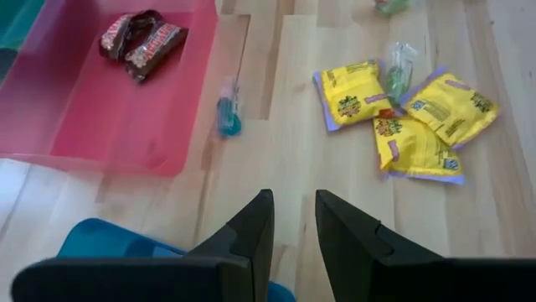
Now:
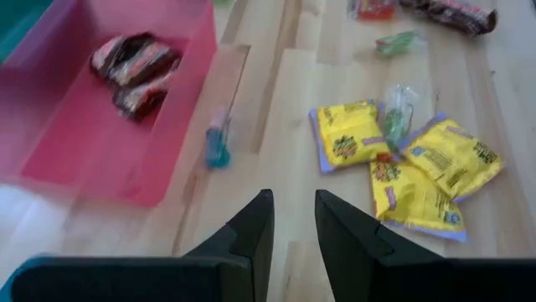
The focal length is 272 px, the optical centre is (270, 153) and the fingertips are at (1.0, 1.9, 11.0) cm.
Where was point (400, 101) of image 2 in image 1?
[400, 59]
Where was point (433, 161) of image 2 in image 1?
[433, 113]
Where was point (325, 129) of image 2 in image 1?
[329, 91]
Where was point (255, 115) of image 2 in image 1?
[262, 82]
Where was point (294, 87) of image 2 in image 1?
[296, 53]
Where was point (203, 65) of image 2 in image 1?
[209, 38]
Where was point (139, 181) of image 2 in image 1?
[160, 152]
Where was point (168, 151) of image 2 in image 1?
[184, 122]
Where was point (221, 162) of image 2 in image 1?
[233, 129]
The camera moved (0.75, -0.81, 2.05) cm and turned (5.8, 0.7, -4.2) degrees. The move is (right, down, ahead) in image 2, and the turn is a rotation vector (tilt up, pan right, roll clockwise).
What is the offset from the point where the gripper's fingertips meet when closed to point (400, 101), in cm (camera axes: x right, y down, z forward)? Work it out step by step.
Same point in image 1: (400, 59)
Lens distortion: small
Without the rotation = (400, 59) rotated by (-5.8, -0.7, 4.2) degrees = (398, 99)
Parallax in x = 398 - 400 = -2 px, too small to triangulate
Depth by eye ≈ 28.6 cm
Right of the camera = (x - centre x) * depth / focal length = (400 - 270) * 28.6 / 272 = 13.7 cm
Down from the camera = (y - centre y) * depth / focal length = (101 - 153) * 28.6 / 272 = -5.5 cm
From the fingertips = (right, down, depth) - fingertips = (13.7, -5.5, 28.6) - (1.0, 1.9, 11.0) = (12.7, -7.4, 17.6) cm
If I closed now, would that point be between the fingertips? no
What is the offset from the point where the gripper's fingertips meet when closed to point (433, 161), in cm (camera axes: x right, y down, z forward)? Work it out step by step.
Same point in image 1: (433, 113)
Lens distortion: small
Without the rotation = (433, 113) rotated by (-5.8, -0.7, 4.2) degrees = (429, 153)
Parallax in y = 153 - 161 = -8 px, too small to triangulate
Depth by eye ≈ 24.9 cm
Right of the camera ≈ 15.1 cm
Down from the camera ≈ 0.7 cm
From the fingertips = (right, down, depth) - fingertips = (15.1, 0.7, 24.9) - (1.0, 1.9, 11.0) = (14.1, -1.2, 13.9) cm
If I closed now, would that point be between the fingertips? no
